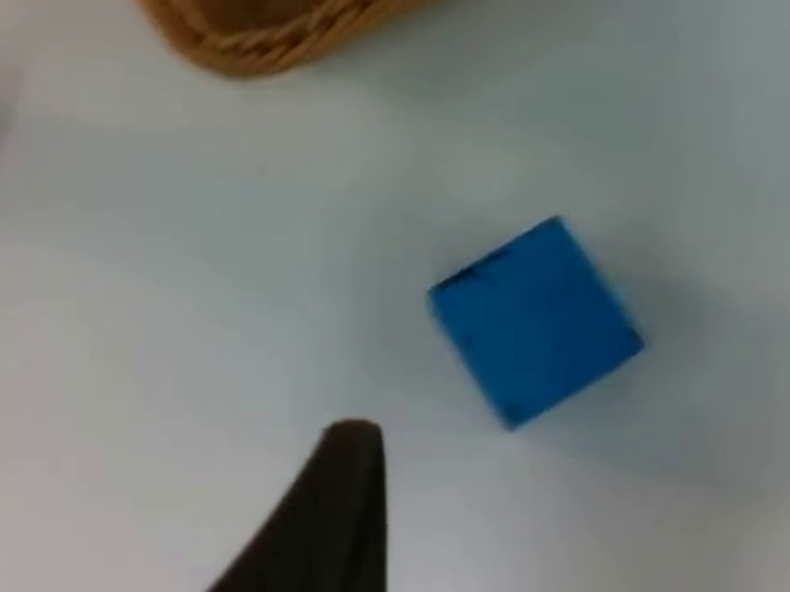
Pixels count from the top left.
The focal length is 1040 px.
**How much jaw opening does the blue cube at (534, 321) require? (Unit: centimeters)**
5.0

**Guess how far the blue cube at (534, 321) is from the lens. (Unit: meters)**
0.321

